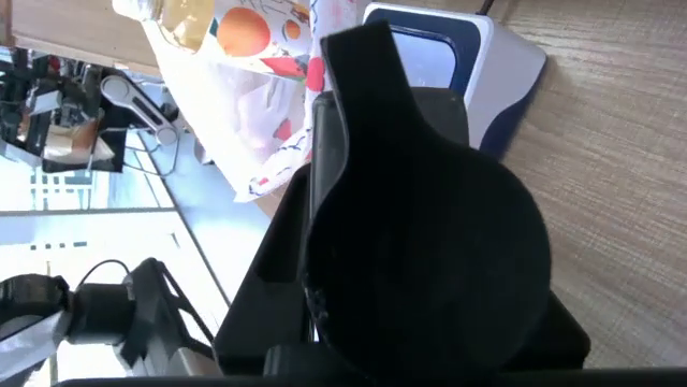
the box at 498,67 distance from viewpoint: 16.9 centimetres
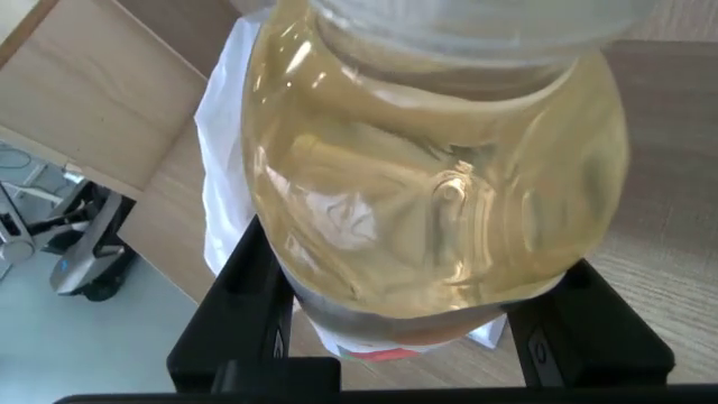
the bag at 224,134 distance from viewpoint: 41.0 centimetres
